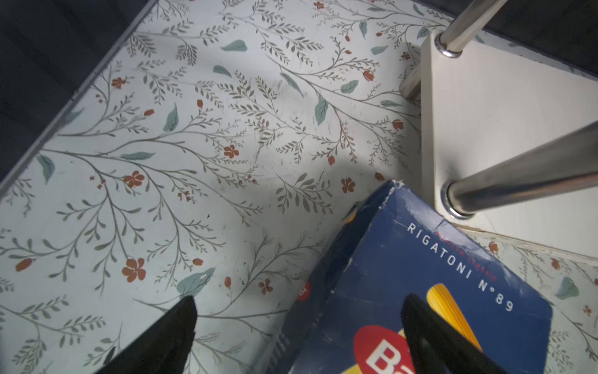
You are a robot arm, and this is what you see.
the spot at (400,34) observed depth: 0.312 m
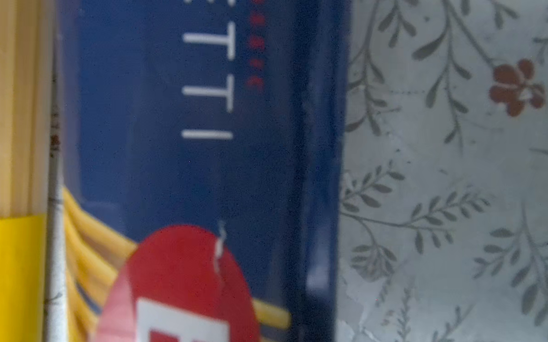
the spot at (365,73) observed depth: 0.117 m
